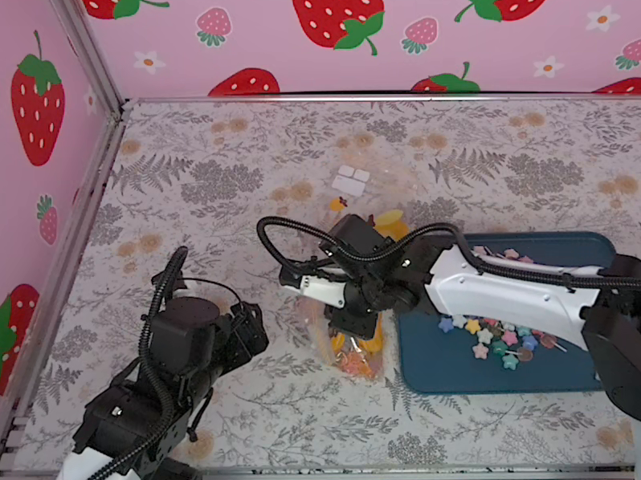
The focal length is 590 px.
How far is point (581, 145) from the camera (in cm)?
117.1
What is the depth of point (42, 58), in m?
1.01
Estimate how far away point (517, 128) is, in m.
1.20
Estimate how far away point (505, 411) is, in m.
0.85
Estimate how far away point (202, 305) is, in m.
0.64
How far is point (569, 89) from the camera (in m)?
1.29
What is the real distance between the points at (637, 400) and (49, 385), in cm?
80.4
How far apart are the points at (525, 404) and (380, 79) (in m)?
0.70
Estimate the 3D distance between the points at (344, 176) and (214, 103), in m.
0.37
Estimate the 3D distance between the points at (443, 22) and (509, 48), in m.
0.15
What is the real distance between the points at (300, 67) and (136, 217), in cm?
44.6
